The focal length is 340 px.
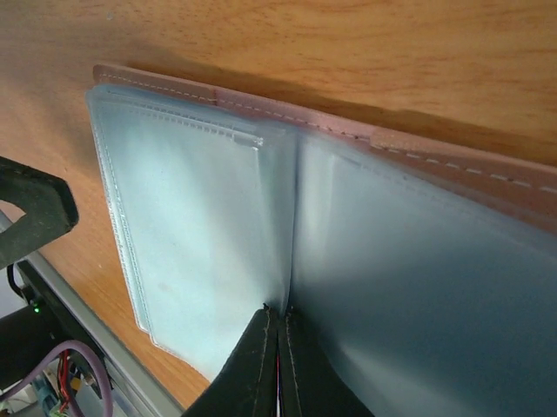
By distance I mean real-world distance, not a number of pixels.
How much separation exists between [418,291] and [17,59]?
0.22 meters

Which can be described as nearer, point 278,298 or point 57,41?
point 278,298

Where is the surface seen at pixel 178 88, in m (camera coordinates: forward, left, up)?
(0.094, 0.027, 0.033)

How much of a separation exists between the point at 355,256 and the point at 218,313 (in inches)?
2.12

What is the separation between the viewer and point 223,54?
8.0 cm

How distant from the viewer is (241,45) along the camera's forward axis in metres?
0.08

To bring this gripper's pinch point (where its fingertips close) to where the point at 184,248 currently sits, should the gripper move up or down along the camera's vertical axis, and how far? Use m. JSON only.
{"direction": "up", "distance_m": 0.021}

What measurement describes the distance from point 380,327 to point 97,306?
24.8cm

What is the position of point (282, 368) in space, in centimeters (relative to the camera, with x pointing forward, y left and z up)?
(6.7, -0.1, -3.2)

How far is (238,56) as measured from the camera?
0.08 meters

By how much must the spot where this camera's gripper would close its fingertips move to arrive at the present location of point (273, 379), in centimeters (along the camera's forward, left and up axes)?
(-3.0, 0.1, 0.0)

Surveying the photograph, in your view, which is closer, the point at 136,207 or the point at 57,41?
the point at 136,207

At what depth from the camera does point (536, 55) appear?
0.04m

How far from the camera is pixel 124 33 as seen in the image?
0.10 meters

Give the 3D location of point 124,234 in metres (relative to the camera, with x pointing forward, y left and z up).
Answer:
(0.117, 0.052, -0.010)

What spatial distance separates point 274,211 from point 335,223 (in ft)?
0.05

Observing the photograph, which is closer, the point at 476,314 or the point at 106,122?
the point at 476,314

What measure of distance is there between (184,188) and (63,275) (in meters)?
0.27

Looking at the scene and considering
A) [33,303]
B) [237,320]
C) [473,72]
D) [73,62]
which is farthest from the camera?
[33,303]

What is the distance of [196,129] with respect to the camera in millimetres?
79

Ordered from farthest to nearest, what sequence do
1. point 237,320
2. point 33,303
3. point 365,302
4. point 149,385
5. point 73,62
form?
point 33,303, point 149,385, point 73,62, point 237,320, point 365,302

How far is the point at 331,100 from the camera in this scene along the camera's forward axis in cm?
6.6

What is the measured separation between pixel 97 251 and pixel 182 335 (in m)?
0.11

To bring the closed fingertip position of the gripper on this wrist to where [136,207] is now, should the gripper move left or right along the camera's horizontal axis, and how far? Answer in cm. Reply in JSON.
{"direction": "left", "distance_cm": 4.5}

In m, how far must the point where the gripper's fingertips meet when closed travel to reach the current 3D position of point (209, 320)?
0.03

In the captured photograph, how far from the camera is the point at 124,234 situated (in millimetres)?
117

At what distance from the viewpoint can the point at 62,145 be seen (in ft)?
0.59
